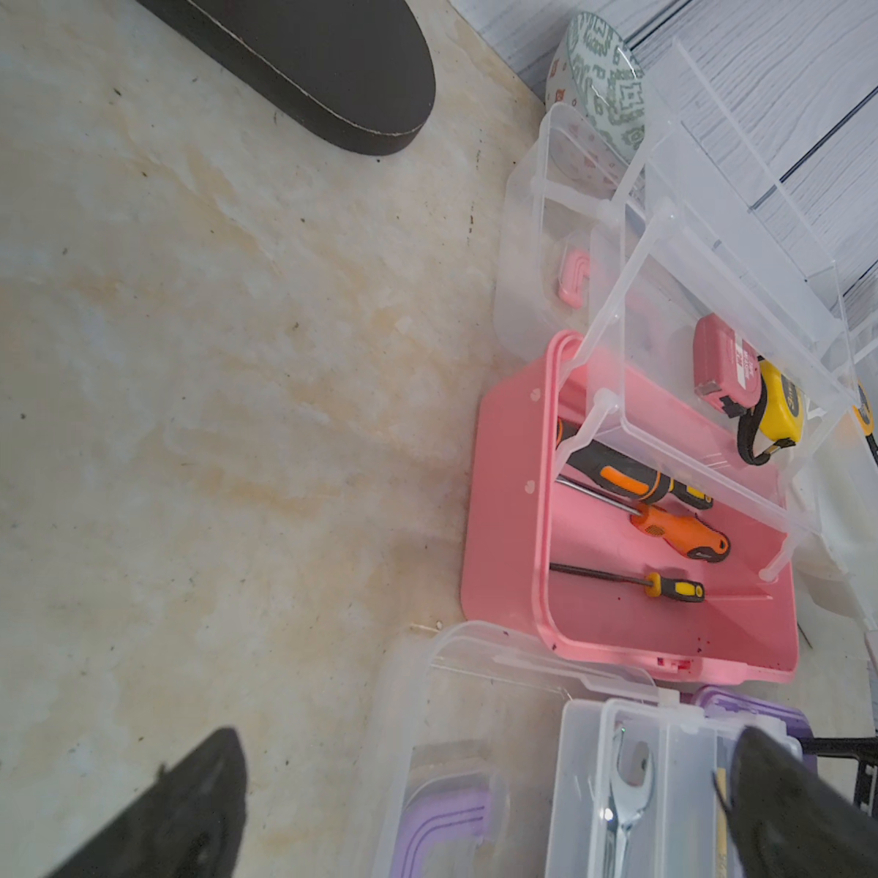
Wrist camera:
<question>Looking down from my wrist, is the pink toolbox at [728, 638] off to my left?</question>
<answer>no</answer>
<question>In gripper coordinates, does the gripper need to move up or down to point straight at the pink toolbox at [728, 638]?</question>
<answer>down</answer>
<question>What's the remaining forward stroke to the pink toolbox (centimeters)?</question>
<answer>21.2 centimetres</answer>
